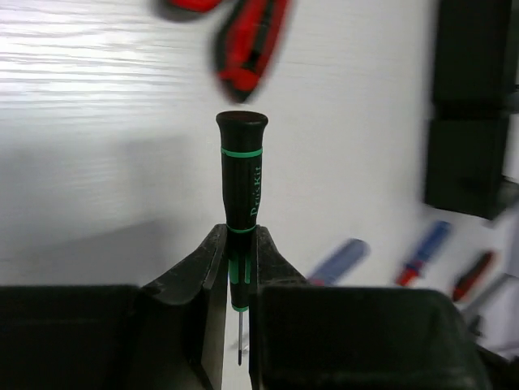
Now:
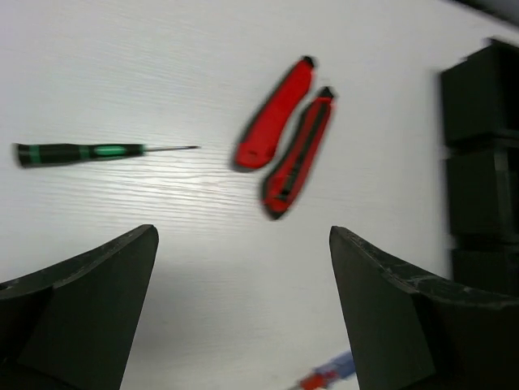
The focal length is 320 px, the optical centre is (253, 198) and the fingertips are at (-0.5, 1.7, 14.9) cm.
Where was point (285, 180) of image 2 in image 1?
[253, 35]
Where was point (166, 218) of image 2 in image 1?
[50, 120]
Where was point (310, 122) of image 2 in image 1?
out of view
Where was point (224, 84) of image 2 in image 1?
out of view
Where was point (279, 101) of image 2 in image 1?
out of view
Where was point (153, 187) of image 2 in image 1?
[5, 59]
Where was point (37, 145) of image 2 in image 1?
out of view
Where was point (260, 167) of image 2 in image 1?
[208, 11]
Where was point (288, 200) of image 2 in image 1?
[257, 69]
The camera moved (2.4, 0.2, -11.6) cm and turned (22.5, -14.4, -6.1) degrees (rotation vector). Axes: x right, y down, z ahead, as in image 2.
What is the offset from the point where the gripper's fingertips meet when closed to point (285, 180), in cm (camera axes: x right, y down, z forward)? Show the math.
Same point in image 1: (253, 35)
Lens distortion: small
Without the rotation = (253, 35) rotated by (-22.5, 14.4, 6.1) degrees = (341, 175)
Parallax in x = 341 - 285 = 56 px
Pixels from centre = 341 - 253 = 88 px
Depth = (focal length · move right - pixels from centre · move ahead) / parallax = (320 · 2.4 - 88 · (-11.6)) / 56 = (768 - (-1020.8)) / 56 = 1788.8 / 56 = 31.9 cm
Right of the camera = (x - centre x) · depth / focal length = (285 - 253) · 31.9 / 320 = 3.2 cm
Down from the camera = (y - centre y) · depth / focal length = (180 - 198) · 31.9 / 320 = -1.8 cm
From the fingertips = (right, down, depth) - fingertips = (3.2, -1.8, 31.9) - (-0.5, 1.7, 14.9) = (3.7, -3.5, 17.0) cm
Between the fingers? no
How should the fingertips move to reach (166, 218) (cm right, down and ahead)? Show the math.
Same point in image 1: (50, 120)
Lens distortion: small
Without the rotation = (50, 120) rotated by (-22.5, 14.4, 6.1) degrees = (155, 235)
Parallax in y = 235 - 218 = 17 px
Pixels from centre = 235 - 198 = 37 px
Depth = (focal length · move down - pixels from centre · move ahead) / parallax = (320 · 0.2 - 37 · (-11.6)) / 17 = (64 - (-429.2)) / 17 = 493.2 / 17 = 29.0 cm
Right of the camera = (x - centre x) · depth / focal length = (166 - 253) · 29.0 / 320 = -7.9 cm
Down from the camera = (y - centre y) · depth / focal length = (218 - 198) · 29.0 / 320 = 1.8 cm
From the fingertips = (right, down, depth) - fingertips = (-7.9, 1.8, 29.0) - (-0.5, 1.7, 14.9) = (-7.4, 0.1, 14.1) cm
Between the fingers? no
